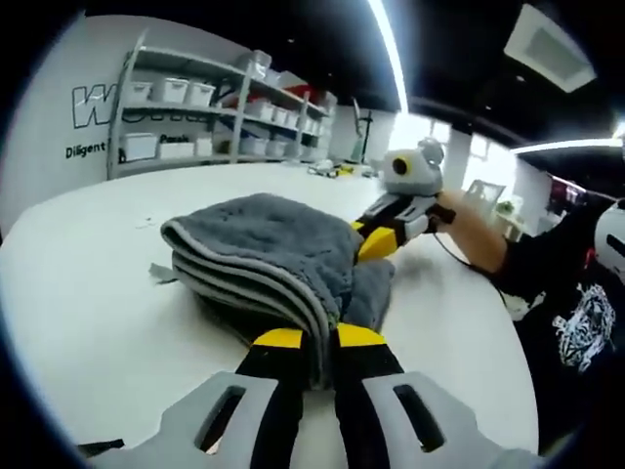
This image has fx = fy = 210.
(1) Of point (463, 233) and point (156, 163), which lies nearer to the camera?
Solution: Point (463, 233)
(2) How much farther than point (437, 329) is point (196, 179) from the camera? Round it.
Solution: About 0.46 m
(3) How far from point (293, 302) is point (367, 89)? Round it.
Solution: About 5.53 m
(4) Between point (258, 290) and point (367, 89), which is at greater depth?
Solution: Point (367, 89)
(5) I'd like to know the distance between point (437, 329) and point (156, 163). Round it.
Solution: About 2.36 m
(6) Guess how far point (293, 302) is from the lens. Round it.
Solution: About 0.11 m
